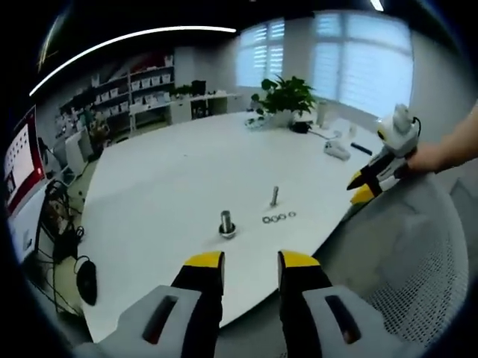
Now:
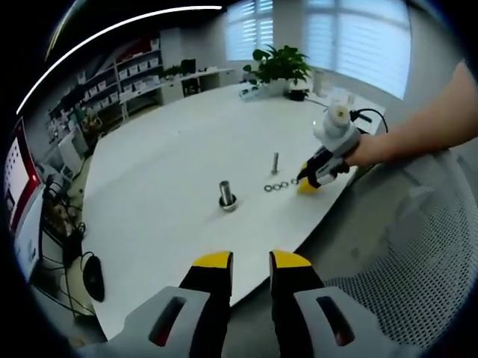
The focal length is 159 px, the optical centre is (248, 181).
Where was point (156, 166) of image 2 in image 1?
[160, 186]
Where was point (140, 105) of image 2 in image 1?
[148, 119]
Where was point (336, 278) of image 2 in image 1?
hidden
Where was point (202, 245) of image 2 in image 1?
hidden
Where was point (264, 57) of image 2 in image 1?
[271, 87]
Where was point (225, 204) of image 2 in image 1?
[225, 232]
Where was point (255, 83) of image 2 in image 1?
[261, 113]
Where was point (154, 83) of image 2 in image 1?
[165, 100]
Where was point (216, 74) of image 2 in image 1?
[225, 98]
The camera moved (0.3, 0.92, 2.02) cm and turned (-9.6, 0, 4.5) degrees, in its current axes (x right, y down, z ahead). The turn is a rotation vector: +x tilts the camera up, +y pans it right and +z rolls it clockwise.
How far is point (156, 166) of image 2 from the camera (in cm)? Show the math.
Match in image 1: (160, 186)
Lens distortion: too large to triangulate
Depth by eye ≈ 43.3 cm
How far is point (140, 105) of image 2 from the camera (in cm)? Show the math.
Match in image 1: (148, 119)
Lens distortion: too large to triangulate
Depth by eye ≈ 355.9 cm
